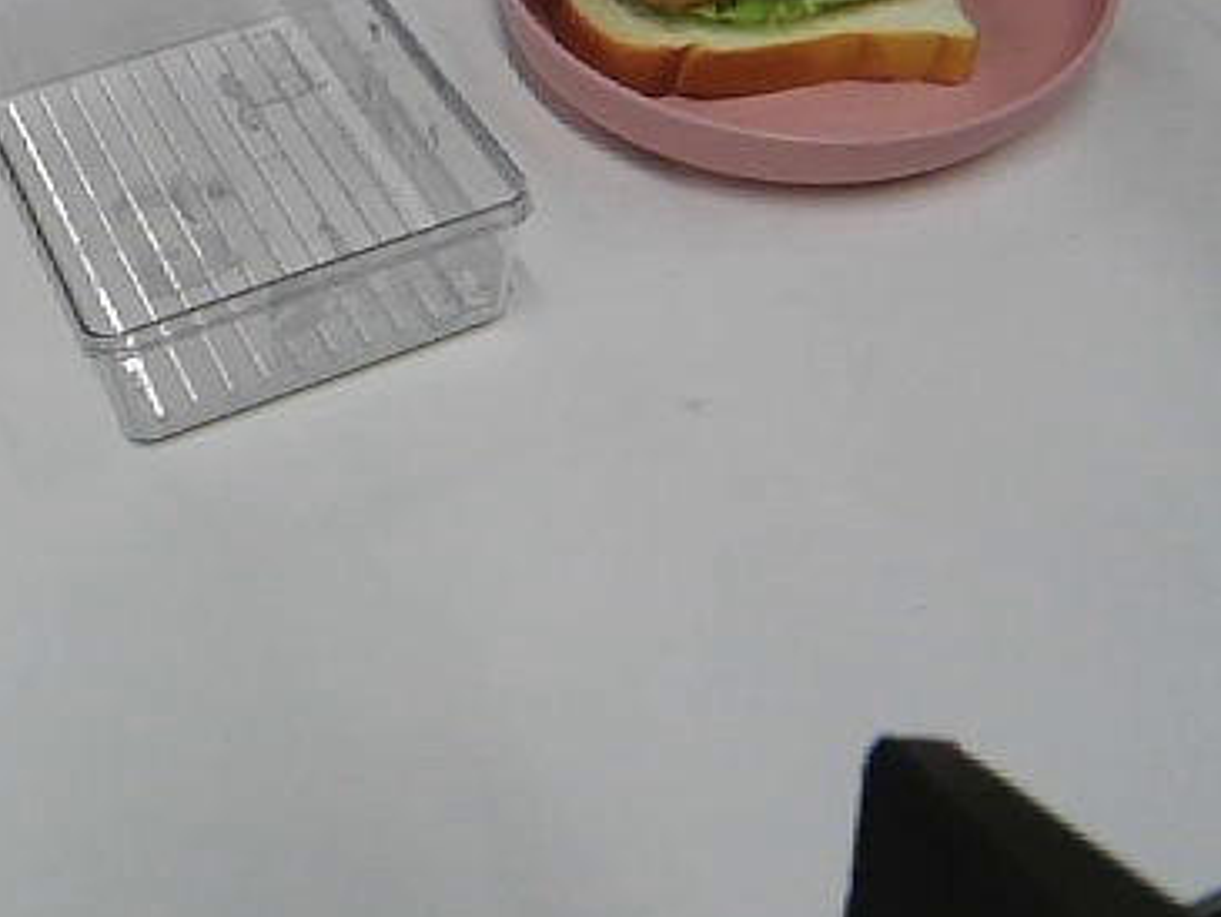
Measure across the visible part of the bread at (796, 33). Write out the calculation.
True size ≈ 13.6 cm
Endpoints: (556, 31), (974, 35)
Size in pixels = √((974 - 556)² + (35 - 31)²) = 418 px
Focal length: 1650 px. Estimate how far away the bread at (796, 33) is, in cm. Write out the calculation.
Distance = focal length × true size / size in pixels = 1650 × 13.6 / 418 = 53.7 cm
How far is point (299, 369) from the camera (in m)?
0.478
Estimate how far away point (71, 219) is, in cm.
53.5
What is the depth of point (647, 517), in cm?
44.8
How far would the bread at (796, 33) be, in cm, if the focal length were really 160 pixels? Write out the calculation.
Distance = focal length × true size / size in pixels = 160 × 13.6 / 418 = 5.2 cm
